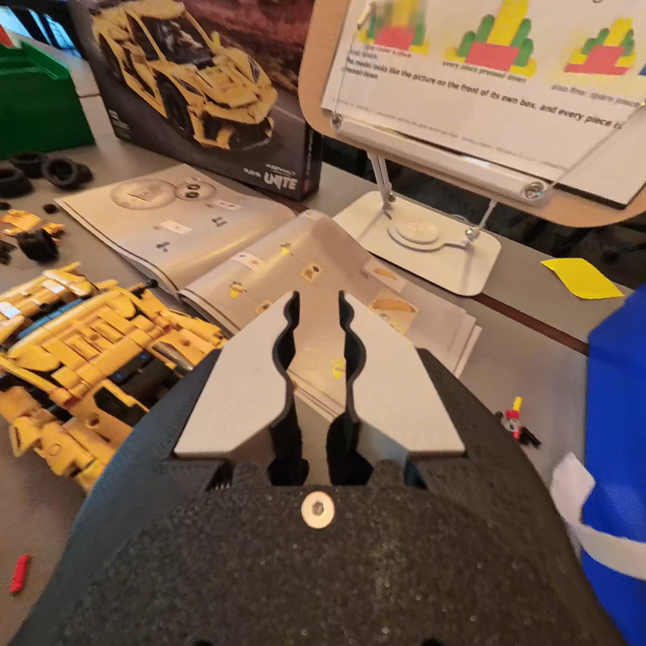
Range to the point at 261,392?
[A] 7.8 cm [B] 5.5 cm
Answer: [A] 7.8 cm
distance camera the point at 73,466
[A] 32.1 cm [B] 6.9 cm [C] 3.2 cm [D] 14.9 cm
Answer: [D] 14.9 cm
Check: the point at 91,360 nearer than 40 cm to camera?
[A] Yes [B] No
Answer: [A] Yes
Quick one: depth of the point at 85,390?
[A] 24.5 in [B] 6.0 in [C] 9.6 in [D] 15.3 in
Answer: [B] 6.0 in
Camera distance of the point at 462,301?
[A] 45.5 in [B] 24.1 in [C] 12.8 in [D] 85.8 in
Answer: [C] 12.8 in
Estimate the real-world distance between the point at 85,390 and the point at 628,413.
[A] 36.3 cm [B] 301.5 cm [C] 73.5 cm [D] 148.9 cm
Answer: [A] 36.3 cm
